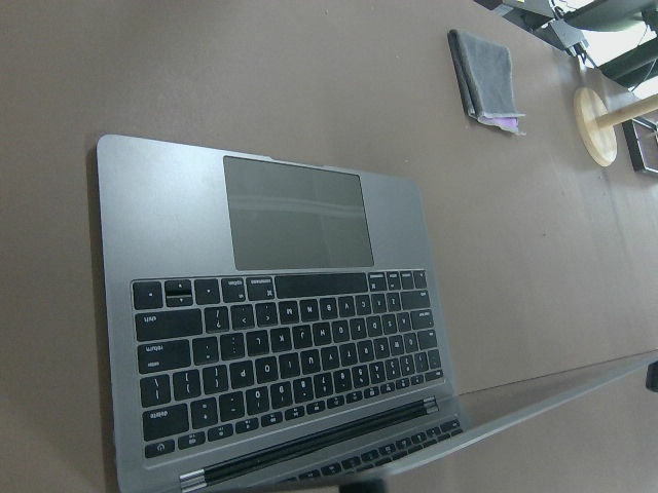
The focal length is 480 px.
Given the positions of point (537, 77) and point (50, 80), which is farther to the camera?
point (537, 77)

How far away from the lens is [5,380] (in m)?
0.24

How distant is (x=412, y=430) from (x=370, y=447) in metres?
0.05

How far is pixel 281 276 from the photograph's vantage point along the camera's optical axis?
1.162ft

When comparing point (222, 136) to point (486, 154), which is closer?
point (222, 136)

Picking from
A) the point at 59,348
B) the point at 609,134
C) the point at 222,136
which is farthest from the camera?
the point at 609,134

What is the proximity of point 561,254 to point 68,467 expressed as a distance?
2.115 ft

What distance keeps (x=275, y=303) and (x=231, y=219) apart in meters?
0.07

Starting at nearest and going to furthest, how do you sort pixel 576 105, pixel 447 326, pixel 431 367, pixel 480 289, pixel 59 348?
pixel 59 348, pixel 431 367, pixel 447 326, pixel 480 289, pixel 576 105

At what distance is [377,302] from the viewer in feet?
1.35

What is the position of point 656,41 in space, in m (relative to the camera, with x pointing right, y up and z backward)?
(0.671, 0.427, -0.974)

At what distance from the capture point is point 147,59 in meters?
0.34

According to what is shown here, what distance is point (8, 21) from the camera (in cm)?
28.2

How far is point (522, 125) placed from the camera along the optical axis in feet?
2.27

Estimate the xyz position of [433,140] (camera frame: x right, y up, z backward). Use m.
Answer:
(0.117, 0.123, -0.538)

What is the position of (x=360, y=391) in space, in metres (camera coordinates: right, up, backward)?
(0.024, -0.113, -0.378)

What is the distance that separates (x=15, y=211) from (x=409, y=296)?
0.31 m

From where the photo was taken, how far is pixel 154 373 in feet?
0.93

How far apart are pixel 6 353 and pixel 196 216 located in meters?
0.13

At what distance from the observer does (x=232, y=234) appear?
13.27 inches

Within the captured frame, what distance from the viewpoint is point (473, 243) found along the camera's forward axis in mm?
542

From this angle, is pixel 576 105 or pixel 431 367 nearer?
pixel 431 367

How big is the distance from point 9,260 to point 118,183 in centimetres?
7.4
